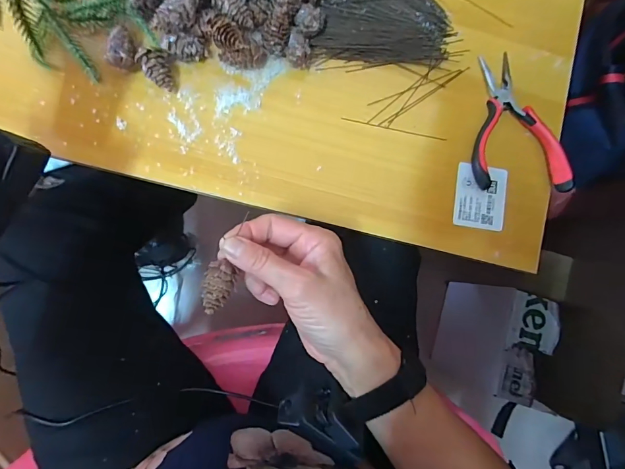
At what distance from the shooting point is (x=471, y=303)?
30.24 inches

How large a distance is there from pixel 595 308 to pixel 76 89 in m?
0.826

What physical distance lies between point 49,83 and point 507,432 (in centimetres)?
102.3

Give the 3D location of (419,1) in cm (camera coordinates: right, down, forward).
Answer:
(9.9, -21.6, 35.5)

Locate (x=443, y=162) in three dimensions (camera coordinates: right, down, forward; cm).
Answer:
(12.2, -6.7, 35.6)

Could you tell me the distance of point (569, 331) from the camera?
2.398 ft

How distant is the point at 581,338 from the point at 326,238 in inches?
26.43

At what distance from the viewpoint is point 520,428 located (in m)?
0.861

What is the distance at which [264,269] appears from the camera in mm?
249

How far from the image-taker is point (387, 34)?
345 mm

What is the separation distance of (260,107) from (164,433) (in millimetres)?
347

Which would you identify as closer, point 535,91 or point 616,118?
point 535,91

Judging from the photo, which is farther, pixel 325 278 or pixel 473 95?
pixel 473 95

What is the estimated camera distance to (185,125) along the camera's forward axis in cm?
32.8

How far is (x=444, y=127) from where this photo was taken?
1.163 ft

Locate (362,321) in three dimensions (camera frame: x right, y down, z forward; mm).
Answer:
(33, 58, 255)

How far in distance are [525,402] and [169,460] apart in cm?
50.4

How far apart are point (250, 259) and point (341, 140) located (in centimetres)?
15.3

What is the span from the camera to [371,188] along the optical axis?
351mm

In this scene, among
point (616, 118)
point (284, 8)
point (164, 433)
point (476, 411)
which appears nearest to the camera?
point (284, 8)

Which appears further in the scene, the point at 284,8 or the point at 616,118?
the point at 616,118

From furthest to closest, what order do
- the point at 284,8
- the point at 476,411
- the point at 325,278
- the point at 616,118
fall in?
the point at 476,411
the point at 616,118
the point at 284,8
the point at 325,278

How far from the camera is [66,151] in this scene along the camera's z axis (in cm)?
31.5
